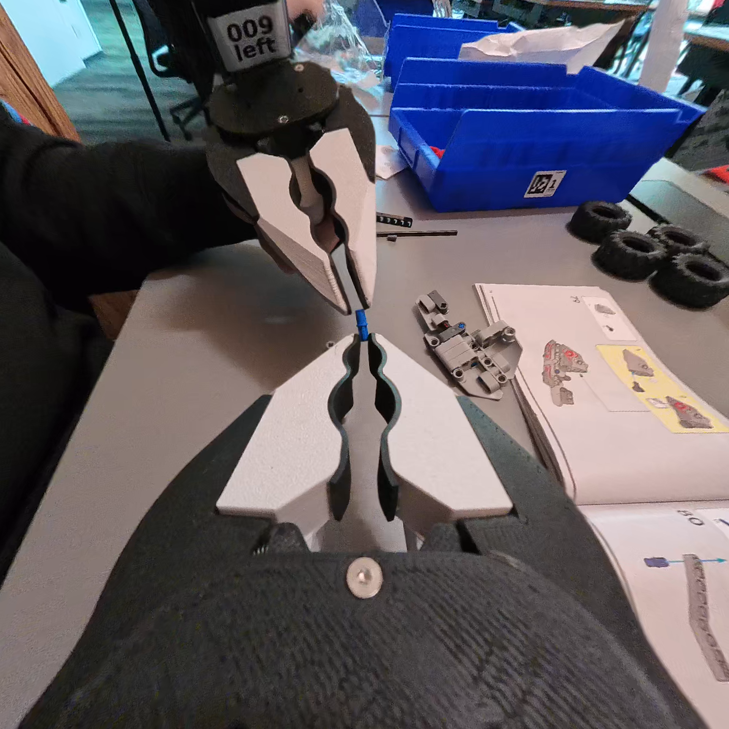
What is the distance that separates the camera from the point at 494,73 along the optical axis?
0.430m

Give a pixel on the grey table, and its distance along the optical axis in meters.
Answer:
(189, 374), 0.215 meters

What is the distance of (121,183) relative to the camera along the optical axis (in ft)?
0.773

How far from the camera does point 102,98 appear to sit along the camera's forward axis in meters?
2.702

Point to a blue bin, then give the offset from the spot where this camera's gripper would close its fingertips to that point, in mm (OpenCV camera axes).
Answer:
(524, 145), offset (168, -215, 168)

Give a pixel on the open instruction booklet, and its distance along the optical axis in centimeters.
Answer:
(615, 442), 18.8 centimeters

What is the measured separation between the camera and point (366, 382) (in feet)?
0.722

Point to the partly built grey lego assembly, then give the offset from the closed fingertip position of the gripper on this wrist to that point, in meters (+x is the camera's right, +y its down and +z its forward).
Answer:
(467, 351), offset (0.075, 0.005, 0.070)

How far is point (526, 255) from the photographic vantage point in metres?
0.328

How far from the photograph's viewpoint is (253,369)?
0.727ft

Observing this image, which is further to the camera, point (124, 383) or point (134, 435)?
point (124, 383)

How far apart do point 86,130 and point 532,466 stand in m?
3.525

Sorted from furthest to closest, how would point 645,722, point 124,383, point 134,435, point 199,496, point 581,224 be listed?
1. point 581,224
2. point 124,383
3. point 134,435
4. point 199,496
5. point 645,722

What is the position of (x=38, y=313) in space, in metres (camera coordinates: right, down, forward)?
(-0.214, -0.034, 0.201)

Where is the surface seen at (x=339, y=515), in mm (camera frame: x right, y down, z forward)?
(-6, 38, 78)

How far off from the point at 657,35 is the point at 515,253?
30.8cm

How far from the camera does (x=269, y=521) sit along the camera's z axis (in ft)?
0.204

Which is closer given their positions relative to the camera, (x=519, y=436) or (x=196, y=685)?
(x=196, y=685)

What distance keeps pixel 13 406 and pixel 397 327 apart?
24.5 centimetres

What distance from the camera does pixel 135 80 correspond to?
9.677 feet

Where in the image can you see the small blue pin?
[362, 325]

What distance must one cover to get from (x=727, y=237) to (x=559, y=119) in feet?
0.898
